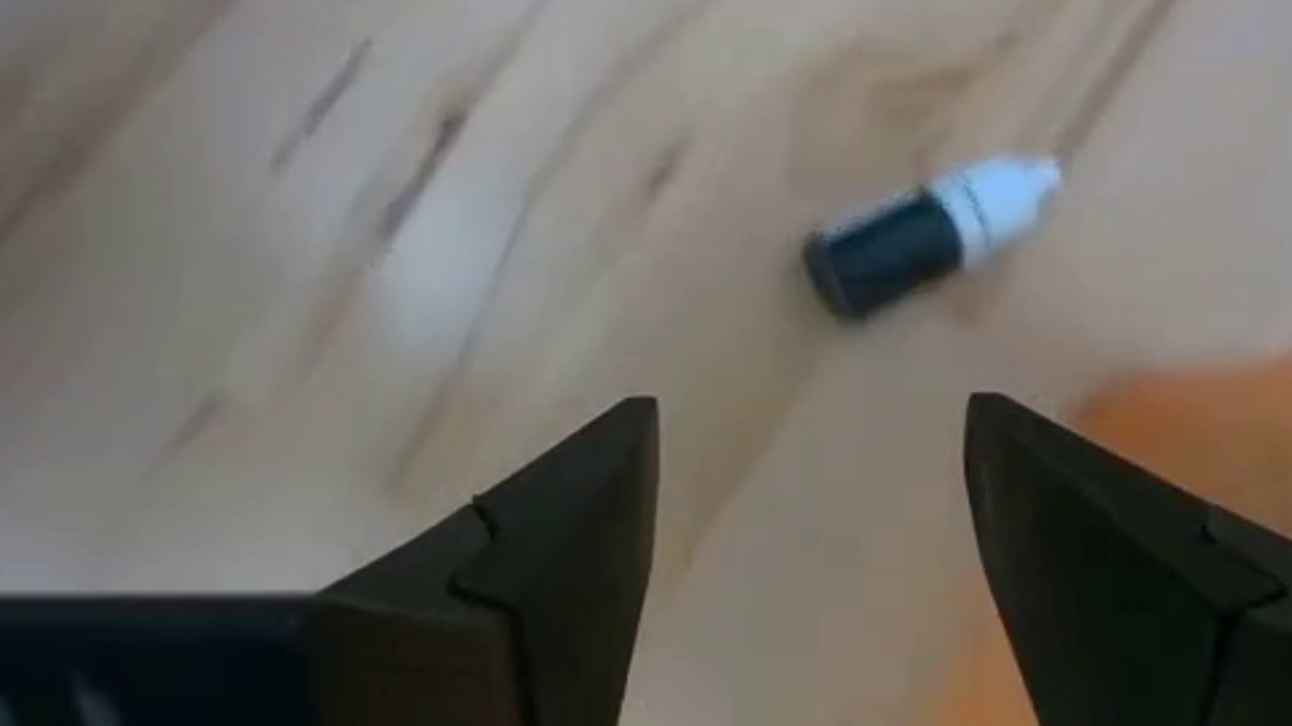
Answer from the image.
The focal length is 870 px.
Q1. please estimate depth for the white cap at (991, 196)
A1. 6.0 inches

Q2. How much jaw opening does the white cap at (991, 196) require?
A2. 0.6 inches

